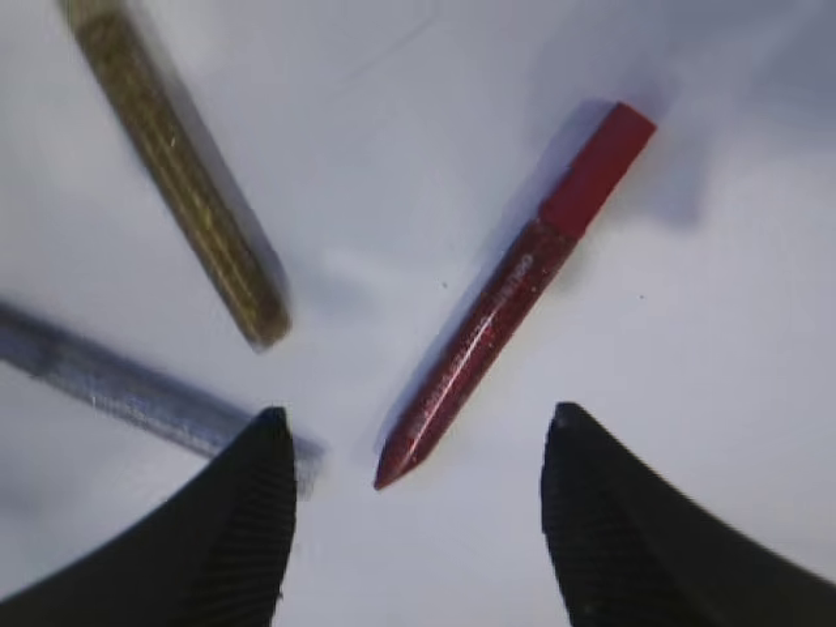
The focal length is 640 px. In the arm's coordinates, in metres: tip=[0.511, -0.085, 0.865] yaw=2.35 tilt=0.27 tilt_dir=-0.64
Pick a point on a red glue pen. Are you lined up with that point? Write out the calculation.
Red glue pen: at (546, 241)
Going straight down, the gripper lands at: (474, 270)
Error right in the image ≈ 0.020 m
Error up in the image ≈ 0.014 m
Image right, in the arm's axes = (cos(yaw), sin(yaw)) = (cos(2.35), sin(2.35)) = (-0.703, 0.711)
Image up, in the arm's axes = (-sin(yaw), cos(yaw)) = (-0.711, -0.703)
Move = error right × image right + error up × image up = 0.020 × (-0.703, 0.711) + 0.014 × (-0.711, -0.703) = (-0.024, 0.004) m
Target = tip + move = (0.511, -0.085) + (-0.024, 0.004) = (0.487, -0.081) m
Distance to move = √((-0.024)² + 0.004²) = 0.024 m
Lined up (within 0.02 m)? 0.024 ≥ 0.02, so no
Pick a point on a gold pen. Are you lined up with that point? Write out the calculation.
Gold pen: at (109, 39)
Going straight down, the gripper lands at: (474, 270)
Error right in the image ≈ -0.100 m
Error up in the image ≈ 0.058 m
Image right, in the arm's axes = (cos(yaw), sin(yaw)) = (cos(2.35), sin(2.35)) = (-0.703, 0.711)
Image up, in the arm's axes = (-sin(yaw), cos(yaw)) = (-0.711, -0.703)
Move = error right × image right + error up × image up = -0.100 × (-0.703, 0.711) + 0.058 × (-0.711, -0.703) = (0.029, -0.112) m
Target = tip + move = (0.511, -0.085) + (0.029, -0.112) = (0.540, -0.197) m
Distance to move = √(0.029² + (-0.112)²) = 0.116 m
Lined up (within 0.02 m)? 0.116 ≥ 0.02, so no
